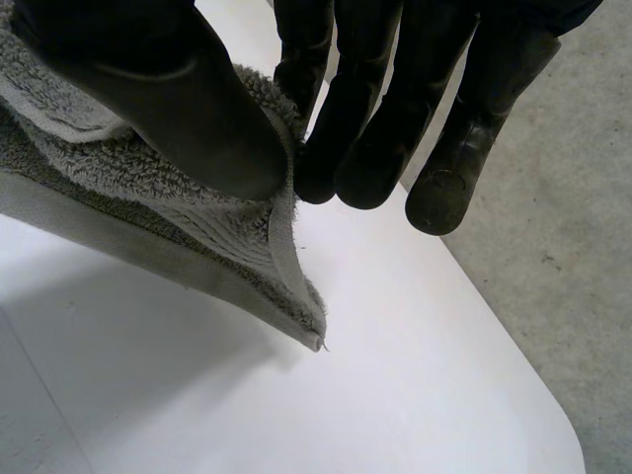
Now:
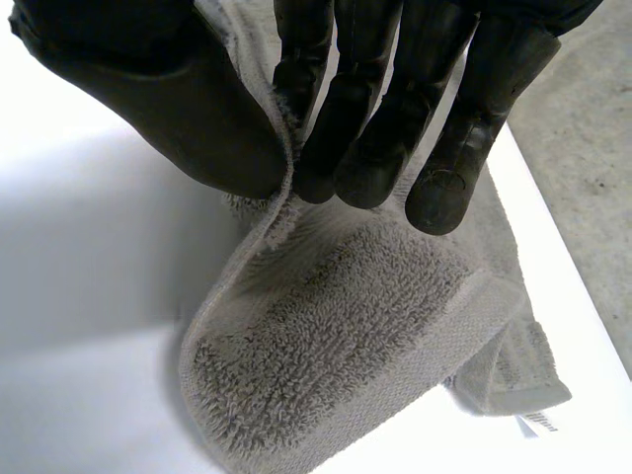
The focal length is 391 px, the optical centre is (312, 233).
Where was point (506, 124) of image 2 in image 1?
hidden
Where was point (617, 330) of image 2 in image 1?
[490, 293]
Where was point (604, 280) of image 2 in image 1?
[469, 248]
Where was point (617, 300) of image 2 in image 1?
[484, 265]
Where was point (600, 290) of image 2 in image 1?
[468, 259]
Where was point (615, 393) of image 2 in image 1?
[495, 360]
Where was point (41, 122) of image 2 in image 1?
out of view
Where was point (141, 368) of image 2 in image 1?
out of view
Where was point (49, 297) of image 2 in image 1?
out of view
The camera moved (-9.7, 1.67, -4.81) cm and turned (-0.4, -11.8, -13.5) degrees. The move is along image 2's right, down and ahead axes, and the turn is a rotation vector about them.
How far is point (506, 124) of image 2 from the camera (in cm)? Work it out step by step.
Match in image 1: hidden, so can't triangulate
Depth ~ 64.3 cm
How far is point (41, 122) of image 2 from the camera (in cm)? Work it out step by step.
Match in image 1: out of view, so can't triangulate
Depth ~ 14.5 cm
